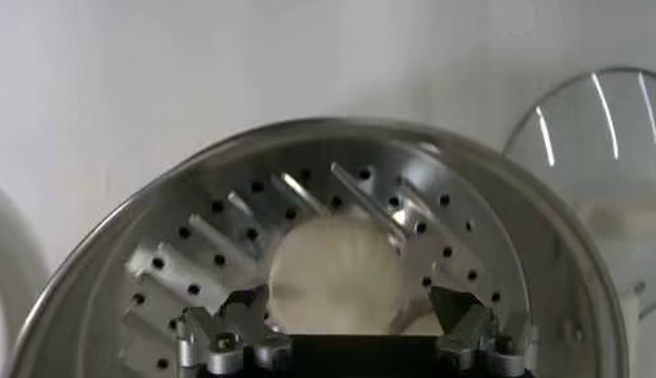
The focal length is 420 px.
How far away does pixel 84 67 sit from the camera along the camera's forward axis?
34.4 cm

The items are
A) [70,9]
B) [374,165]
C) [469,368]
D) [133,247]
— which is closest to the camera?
[469,368]

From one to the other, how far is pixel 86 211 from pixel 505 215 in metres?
0.33

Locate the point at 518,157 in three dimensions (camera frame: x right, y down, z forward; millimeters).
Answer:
(194, -32, 428)

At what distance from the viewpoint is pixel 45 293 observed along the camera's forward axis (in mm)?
157

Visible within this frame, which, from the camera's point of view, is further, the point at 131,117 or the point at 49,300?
the point at 131,117

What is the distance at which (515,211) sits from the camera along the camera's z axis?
24.7cm

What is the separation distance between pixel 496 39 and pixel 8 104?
43.0 cm

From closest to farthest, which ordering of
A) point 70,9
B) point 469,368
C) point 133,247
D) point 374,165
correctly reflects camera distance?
point 469,368 < point 133,247 < point 374,165 < point 70,9

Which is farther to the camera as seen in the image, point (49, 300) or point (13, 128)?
point (13, 128)

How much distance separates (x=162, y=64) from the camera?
35.5 cm

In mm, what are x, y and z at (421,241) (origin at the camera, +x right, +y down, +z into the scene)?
(58, 33, 264)

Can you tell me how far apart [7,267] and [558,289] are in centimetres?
42.0

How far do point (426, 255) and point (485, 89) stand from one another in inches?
8.74

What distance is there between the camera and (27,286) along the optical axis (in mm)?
359

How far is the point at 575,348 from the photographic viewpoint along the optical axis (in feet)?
0.79

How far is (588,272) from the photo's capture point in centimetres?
21.0

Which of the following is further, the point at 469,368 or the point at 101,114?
the point at 101,114

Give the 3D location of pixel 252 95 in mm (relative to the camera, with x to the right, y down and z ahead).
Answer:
(-65, -82, 372)

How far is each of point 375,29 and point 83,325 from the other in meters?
0.32

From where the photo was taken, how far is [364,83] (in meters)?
0.39

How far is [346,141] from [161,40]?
210mm

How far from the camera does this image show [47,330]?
17.2 centimetres
